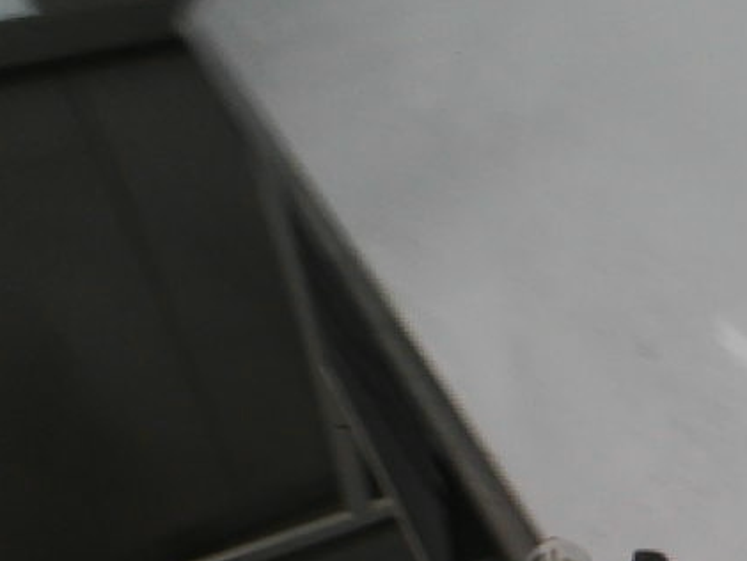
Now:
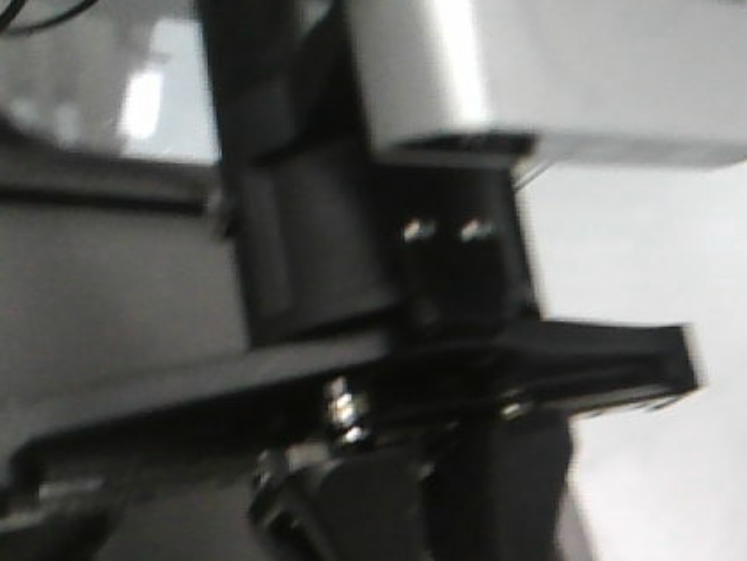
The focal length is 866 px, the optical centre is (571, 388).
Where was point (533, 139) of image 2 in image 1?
moved
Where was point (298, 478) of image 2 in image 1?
moved
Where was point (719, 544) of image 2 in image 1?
[498, 273]
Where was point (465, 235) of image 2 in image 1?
out of view
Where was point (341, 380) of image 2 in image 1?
moved
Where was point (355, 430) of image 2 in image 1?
out of view
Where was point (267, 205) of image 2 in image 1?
moved
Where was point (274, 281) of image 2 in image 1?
moved
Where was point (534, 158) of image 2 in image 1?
moved
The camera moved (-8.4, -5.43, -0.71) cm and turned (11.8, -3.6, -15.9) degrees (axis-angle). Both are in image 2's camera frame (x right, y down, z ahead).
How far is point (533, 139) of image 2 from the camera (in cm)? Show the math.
In image 1: it moved, so can't triangulate
Depth by eye ≈ 12.2 cm
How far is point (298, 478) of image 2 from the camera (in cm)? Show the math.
In image 1: it moved, so can't triangulate
Depth by eye ≈ 16.4 cm
